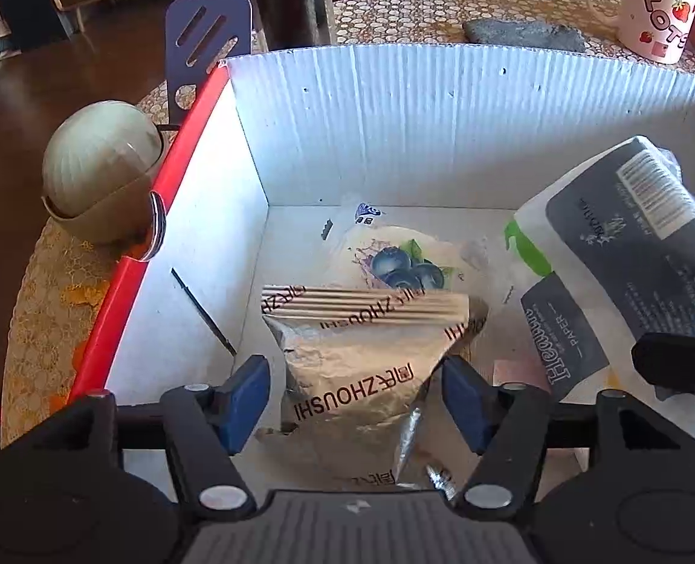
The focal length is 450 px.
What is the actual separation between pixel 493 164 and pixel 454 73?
0.060m

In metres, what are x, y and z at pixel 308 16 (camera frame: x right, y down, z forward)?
(-0.031, -0.202, 0.302)

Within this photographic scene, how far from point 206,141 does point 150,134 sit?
0.094 m

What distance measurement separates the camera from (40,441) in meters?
0.068

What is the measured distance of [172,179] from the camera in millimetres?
155

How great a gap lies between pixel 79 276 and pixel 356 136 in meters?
0.206

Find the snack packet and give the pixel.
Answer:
(362, 368)

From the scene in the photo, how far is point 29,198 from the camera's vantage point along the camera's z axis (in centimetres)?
114.5

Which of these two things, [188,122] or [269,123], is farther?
[269,123]

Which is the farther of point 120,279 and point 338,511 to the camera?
point 120,279

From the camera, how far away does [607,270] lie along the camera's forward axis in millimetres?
141

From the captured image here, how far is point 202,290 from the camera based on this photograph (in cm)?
18.6

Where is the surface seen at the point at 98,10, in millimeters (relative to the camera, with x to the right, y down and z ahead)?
(-1257, -1327, 1701)

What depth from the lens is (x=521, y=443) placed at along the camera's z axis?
75 mm

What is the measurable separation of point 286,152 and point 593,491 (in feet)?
0.715

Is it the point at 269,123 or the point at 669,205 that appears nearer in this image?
the point at 669,205

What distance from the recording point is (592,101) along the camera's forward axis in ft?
0.596

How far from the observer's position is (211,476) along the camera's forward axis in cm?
6.7
